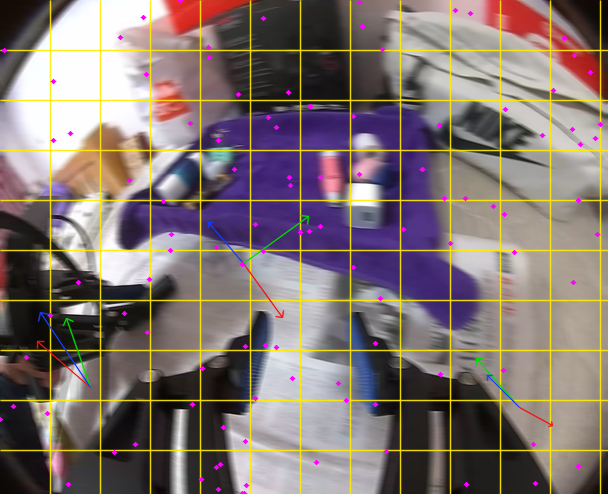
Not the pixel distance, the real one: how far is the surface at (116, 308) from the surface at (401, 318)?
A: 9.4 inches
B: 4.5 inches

A

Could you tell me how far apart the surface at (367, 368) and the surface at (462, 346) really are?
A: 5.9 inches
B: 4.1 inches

B

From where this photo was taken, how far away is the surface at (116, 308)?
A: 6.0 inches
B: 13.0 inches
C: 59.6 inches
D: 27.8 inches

A

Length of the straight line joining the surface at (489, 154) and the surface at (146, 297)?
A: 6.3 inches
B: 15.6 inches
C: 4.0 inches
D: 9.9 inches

B

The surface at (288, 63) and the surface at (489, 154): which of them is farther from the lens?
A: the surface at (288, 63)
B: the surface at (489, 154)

A

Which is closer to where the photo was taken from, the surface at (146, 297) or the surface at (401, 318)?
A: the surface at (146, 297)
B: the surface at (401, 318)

B

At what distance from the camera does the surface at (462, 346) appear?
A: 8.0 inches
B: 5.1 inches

B

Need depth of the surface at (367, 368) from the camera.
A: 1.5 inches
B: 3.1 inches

B

